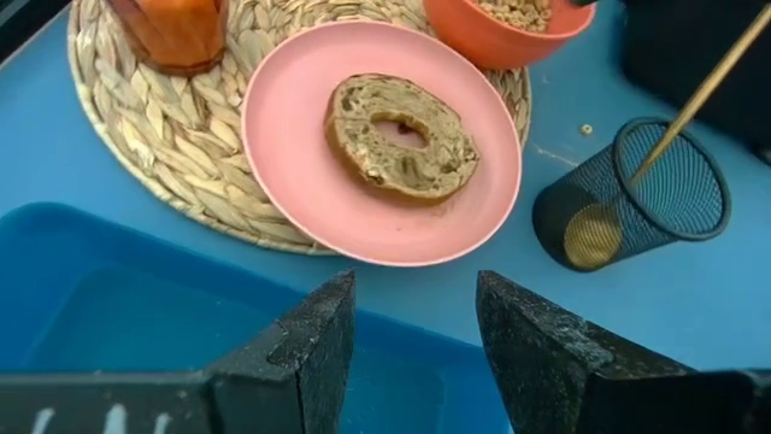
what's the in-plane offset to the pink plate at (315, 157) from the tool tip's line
6.2 cm left and 0.4 cm up
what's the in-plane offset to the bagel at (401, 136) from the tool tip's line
0.1 cm left and 1.4 cm up
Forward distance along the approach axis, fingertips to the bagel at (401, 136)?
Approximately 20.3 cm
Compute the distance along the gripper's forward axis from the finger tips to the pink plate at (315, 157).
Approximately 17.4 cm
